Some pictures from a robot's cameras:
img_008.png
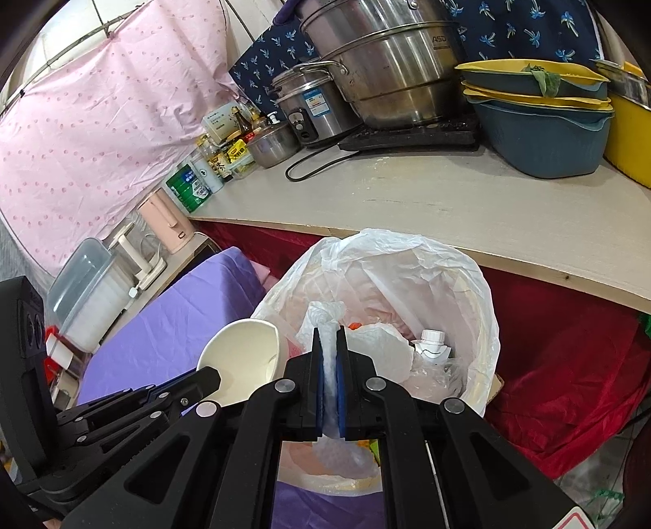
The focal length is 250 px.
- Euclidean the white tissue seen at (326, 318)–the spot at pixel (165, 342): 16 inches
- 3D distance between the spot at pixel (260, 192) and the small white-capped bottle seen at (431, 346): 21 inches
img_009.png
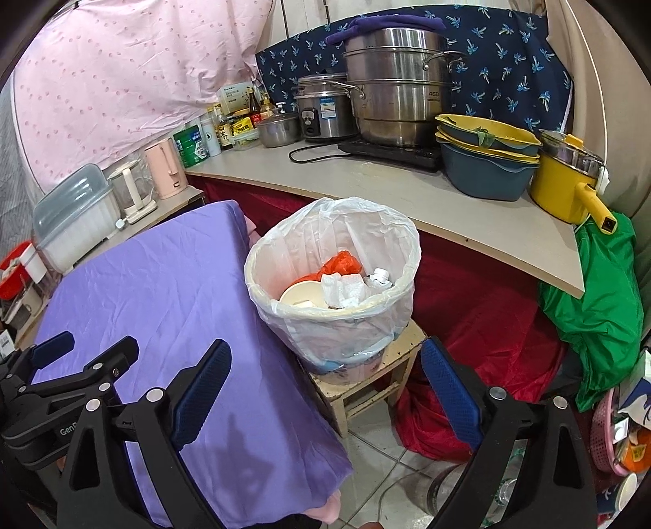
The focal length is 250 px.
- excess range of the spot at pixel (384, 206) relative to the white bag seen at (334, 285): 3 inches
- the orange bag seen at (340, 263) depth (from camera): 15 inches
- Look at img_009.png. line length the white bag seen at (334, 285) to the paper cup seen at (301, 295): 2 inches
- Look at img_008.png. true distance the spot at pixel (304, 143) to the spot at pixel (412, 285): 23 inches
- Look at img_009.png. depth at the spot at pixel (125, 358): 4 inches
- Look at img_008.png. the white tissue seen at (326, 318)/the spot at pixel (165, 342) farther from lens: the spot at pixel (165, 342)
